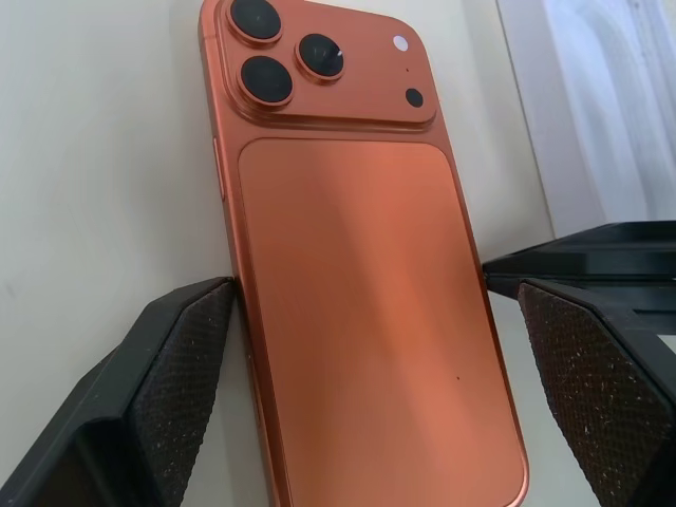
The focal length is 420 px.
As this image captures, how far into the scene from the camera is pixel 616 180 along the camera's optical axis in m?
0.193

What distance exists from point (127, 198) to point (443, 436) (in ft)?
0.308

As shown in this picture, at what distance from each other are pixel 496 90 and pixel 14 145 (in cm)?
16.4

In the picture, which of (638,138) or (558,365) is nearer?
(558,365)

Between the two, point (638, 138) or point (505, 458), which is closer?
point (505, 458)

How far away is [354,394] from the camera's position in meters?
0.093

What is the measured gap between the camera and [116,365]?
6.1 cm

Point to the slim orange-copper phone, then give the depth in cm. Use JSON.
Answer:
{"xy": [349, 264], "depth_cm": 10.0}

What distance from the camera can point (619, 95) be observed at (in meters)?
0.211

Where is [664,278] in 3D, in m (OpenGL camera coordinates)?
(0.086, -0.006, -0.108)

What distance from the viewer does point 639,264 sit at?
4.28 inches

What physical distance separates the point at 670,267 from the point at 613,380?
0.060m

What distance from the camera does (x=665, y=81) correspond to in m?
0.237

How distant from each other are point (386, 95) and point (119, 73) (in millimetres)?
69

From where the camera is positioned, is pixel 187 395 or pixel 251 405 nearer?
pixel 187 395

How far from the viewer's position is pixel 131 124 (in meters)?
0.098

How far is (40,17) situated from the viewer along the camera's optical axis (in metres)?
0.096

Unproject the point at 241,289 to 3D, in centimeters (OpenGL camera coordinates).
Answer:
(-2.1, -0.8, -9.2)
